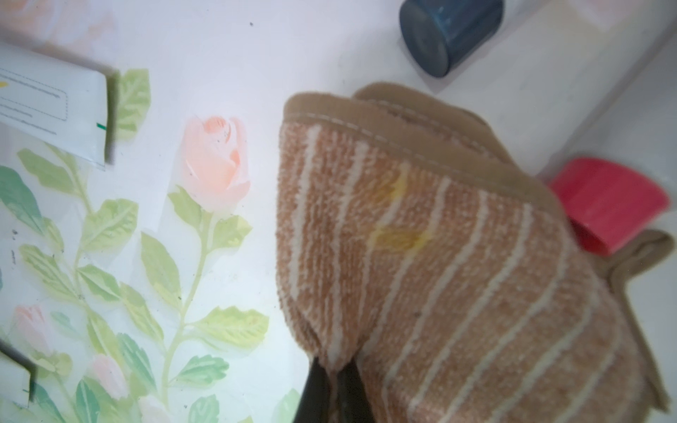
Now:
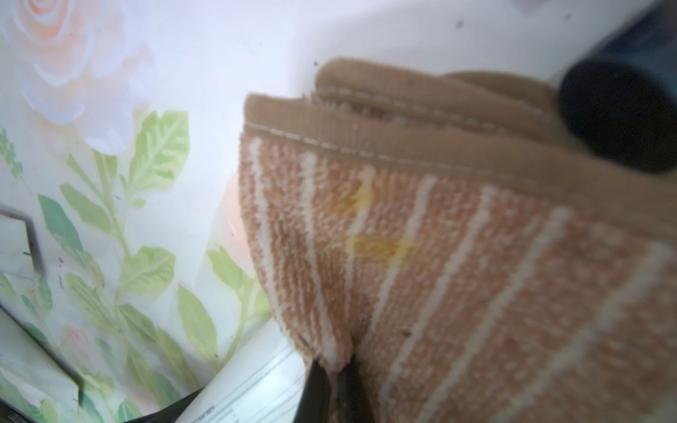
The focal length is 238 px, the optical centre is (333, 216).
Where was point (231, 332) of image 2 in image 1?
[193, 270]
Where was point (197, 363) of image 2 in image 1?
[161, 312]
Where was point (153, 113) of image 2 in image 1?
[117, 72]
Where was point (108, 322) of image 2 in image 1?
[67, 290]
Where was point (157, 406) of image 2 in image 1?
[119, 372]
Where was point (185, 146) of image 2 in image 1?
[147, 100]
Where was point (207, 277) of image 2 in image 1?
[169, 219]
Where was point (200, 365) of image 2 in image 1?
[164, 313]
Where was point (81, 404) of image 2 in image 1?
[32, 396]
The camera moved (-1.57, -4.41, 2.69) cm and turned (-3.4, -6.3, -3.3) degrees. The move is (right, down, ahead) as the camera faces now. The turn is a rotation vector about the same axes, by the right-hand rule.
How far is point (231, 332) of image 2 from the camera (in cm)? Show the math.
In image 1: (193, 270)
Lens distortion: small, but non-square pixels can throw off triangulation
Estimated depth ≈ 13.6 cm
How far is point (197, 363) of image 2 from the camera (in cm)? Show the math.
In image 1: (161, 312)
Lens distortion: small, but non-square pixels can throw off triangulation
Estimated depth ≈ 15.4 cm
